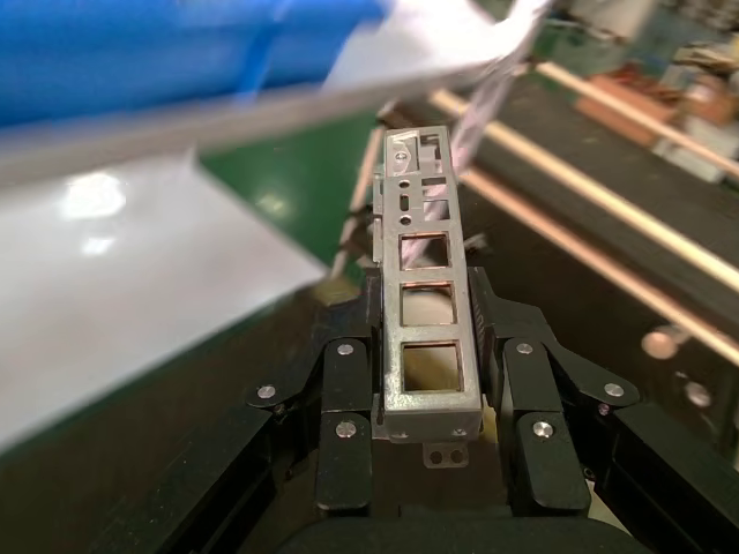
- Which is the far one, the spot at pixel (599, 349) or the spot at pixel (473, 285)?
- The spot at pixel (599, 349) is more distant.
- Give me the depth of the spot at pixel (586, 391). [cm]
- 10.5 centimeters or so.
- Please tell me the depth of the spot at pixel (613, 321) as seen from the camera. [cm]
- Maybe 135.2 centimeters.
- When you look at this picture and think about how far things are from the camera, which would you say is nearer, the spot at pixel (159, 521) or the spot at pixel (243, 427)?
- It's the spot at pixel (159, 521).
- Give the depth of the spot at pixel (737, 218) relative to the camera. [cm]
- Close to 114.2 centimeters.
